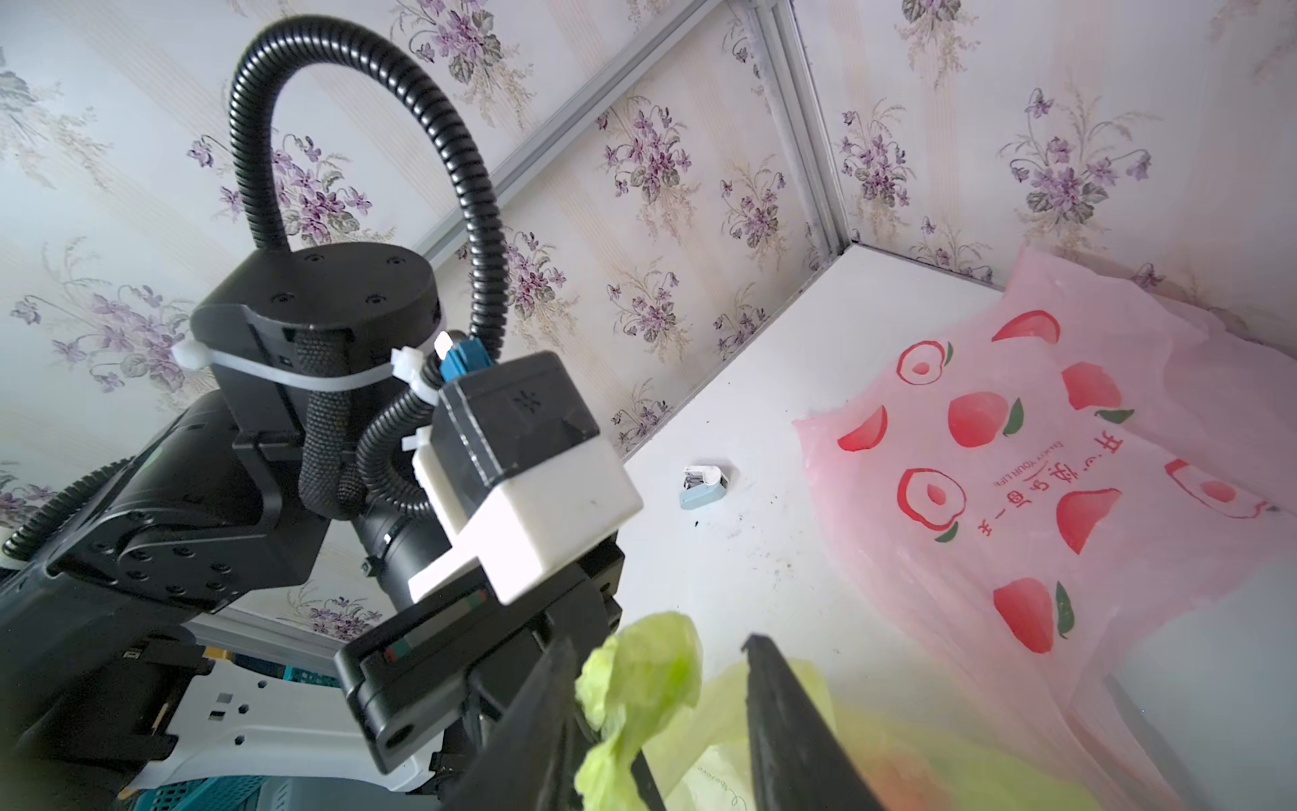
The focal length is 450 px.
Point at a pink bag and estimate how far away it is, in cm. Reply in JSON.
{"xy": [1056, 480], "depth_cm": 40.7}
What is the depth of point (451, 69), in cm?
47.3
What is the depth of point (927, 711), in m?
0.371
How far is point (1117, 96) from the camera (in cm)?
37.1
